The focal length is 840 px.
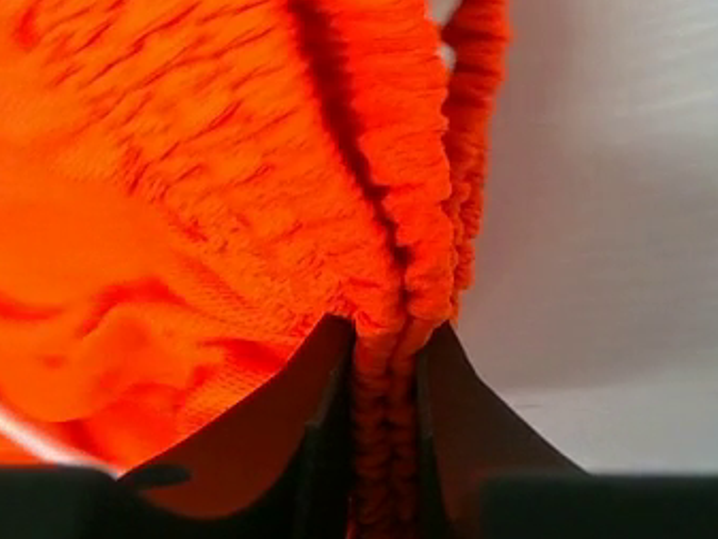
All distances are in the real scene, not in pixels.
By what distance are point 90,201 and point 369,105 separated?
90mm

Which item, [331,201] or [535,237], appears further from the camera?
[535,237]

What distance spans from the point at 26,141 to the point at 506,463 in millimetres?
146

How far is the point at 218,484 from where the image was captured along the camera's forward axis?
7.6 cm

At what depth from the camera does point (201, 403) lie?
0.652 ft

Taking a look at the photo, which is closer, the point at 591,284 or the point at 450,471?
the point at 450,471

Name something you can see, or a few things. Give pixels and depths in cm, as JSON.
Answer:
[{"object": "gathered elastic waistband", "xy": [380, 197], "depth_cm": 12.9}]

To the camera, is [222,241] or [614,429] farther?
[614,429]

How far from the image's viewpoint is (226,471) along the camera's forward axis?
8.0 centimetres

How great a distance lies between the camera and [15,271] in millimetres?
212

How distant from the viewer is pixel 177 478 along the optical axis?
7.8cm

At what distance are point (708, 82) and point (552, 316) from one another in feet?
0.23

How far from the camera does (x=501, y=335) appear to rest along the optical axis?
0.701 feet

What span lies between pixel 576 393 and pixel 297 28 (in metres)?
0.13

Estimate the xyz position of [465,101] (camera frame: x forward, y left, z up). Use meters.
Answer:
(0.140, -0.018, 0.029)

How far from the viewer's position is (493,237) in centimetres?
20.0

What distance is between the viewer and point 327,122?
13.0 centimetres

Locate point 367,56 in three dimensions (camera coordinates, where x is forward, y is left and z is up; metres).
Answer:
(0.125, -0.001, 0.032)
